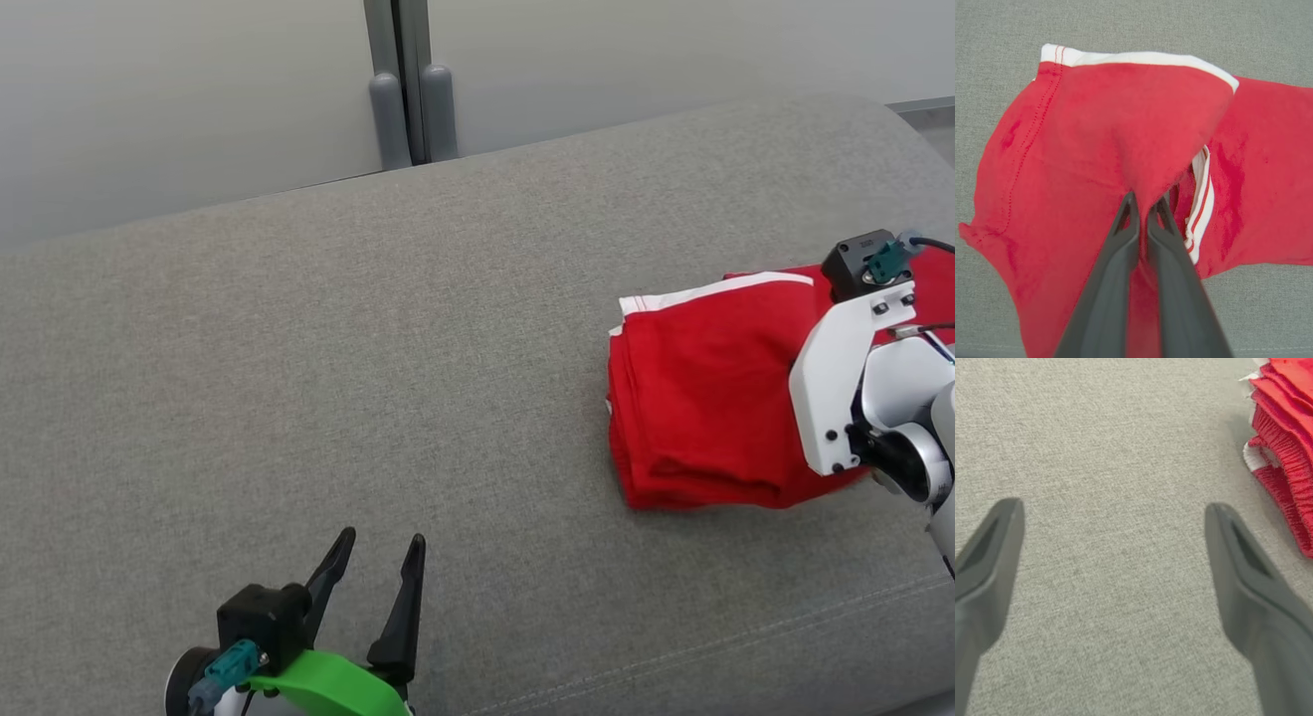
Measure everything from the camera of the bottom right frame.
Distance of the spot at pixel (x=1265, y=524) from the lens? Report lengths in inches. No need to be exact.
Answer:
11 inches
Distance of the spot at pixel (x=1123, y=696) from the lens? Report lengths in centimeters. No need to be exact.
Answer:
19 centimeters
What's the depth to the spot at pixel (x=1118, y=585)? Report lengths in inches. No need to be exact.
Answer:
9 inches
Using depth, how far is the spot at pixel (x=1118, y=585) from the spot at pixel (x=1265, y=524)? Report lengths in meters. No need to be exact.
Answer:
0.11 meters
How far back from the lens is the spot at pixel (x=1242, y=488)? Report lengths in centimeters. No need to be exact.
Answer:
29 centimeters
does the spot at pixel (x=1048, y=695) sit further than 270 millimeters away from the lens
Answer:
no
